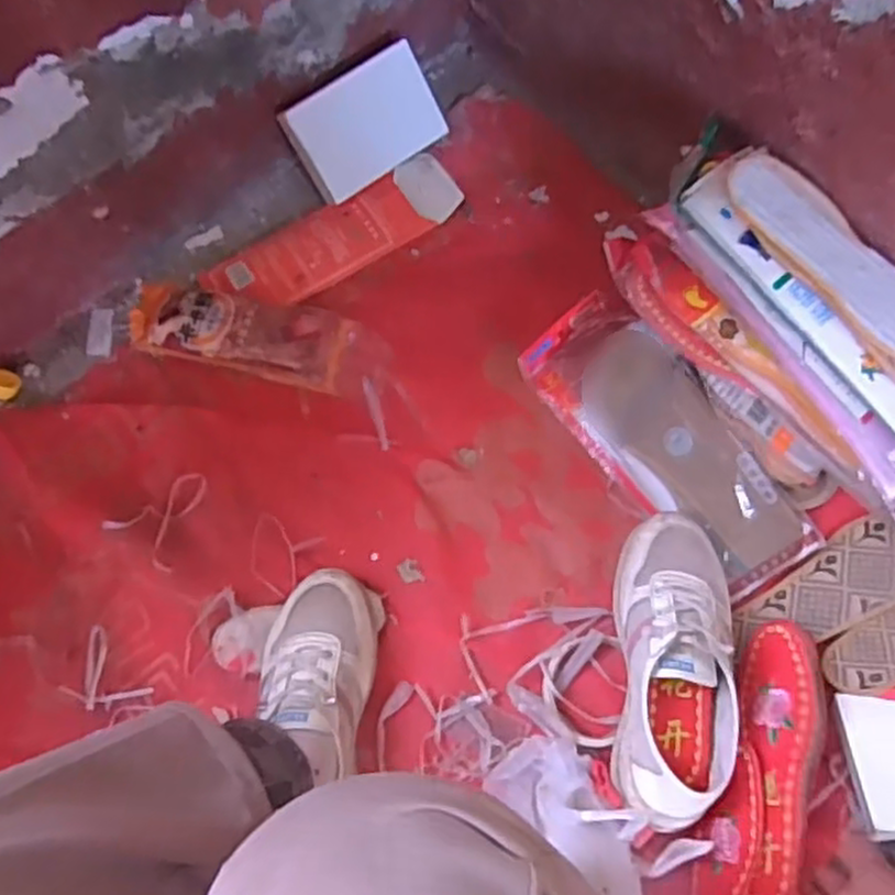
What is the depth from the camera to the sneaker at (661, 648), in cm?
67.1
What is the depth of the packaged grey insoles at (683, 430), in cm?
77.6
